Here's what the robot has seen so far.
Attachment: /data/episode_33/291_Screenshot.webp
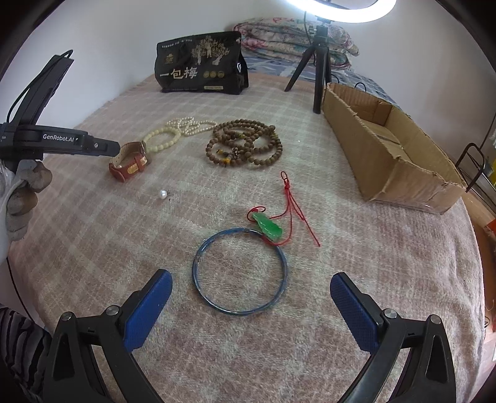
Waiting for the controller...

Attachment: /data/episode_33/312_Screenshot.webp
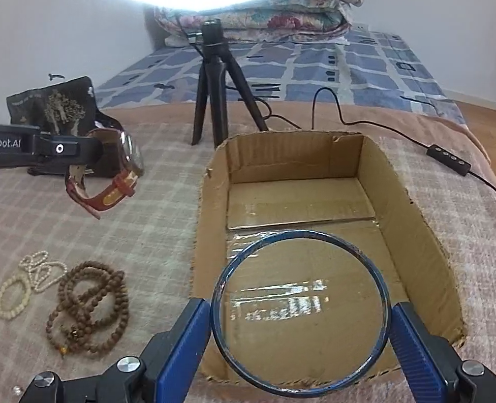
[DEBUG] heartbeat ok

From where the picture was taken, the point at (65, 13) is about 65.4 centimeters away.
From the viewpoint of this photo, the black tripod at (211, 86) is 34.6 centimeters away.
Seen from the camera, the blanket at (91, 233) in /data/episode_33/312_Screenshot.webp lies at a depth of 33.9 centimeters.
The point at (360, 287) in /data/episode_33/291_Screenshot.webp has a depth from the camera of 12.7 centimeters.
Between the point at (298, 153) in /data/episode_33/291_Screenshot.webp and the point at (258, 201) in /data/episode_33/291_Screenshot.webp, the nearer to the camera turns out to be the point at (258, 201) in /data/episode_33/291_Screenshot.webp.
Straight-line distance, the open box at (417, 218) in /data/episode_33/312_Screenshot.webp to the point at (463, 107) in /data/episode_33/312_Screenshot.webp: 154.5 centimeters.
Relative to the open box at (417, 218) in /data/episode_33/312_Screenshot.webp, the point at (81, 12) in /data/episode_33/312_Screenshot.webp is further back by 48.8 centimeters.
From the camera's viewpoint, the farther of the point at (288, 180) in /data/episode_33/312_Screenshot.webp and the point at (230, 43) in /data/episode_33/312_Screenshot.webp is the point at (230, 43) in /data/episode_33/312_Screenshot.webp.
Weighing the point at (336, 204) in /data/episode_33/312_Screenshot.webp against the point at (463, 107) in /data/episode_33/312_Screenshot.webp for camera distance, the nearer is the point at (336, 204) in /data/episode_33/312_Screenshot.webp.
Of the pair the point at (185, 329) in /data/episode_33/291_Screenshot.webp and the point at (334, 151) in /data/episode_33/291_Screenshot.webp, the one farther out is the point at (334, 151) in /data/episode_33/291_Screenshot.webp.
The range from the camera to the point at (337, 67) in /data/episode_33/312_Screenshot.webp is 77.8 centimeters.
